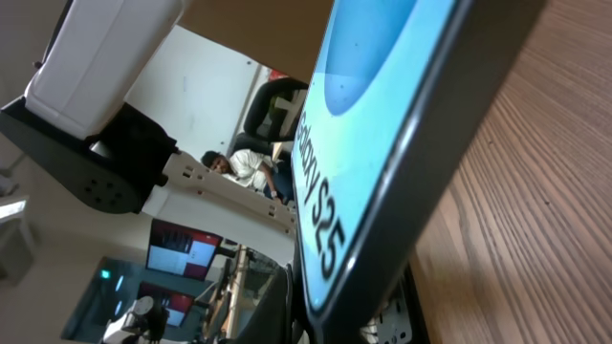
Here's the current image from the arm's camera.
| the point at (248, 310) to the phone at (382, 114) straight line (inches) | 63.7 |
| nearer the camera, the phone at (382, 114) or the point at (469, 280) | phone at (382, 114) |
| the point at (248, 310) range from camera (inches) | 58.4 |
| depth of the point at (79, 18) (inches) | 8.3 |
| range to the point at (245, 171) (inches) | 120.3 |
| the point at (221, 105) camera distance (inches) | 116.0 |
| more distant of the point at (68, 185) / the point at (130, 274) | point at (130, 274) |
